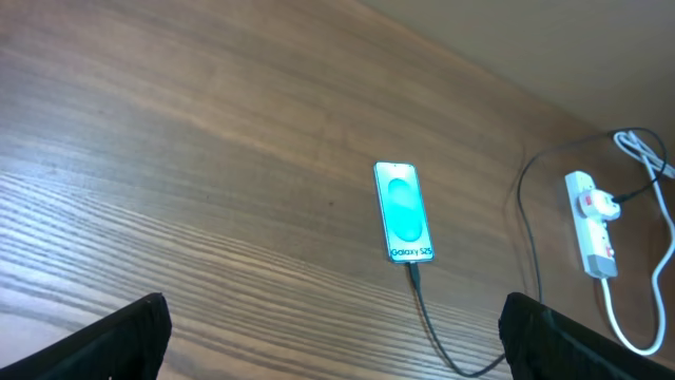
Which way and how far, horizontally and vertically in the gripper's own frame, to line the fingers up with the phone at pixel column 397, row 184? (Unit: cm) right: 8.5 cm and down: 13.7 cm
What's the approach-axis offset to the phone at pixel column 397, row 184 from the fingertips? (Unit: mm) roughly 378 mm
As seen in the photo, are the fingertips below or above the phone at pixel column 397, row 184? below
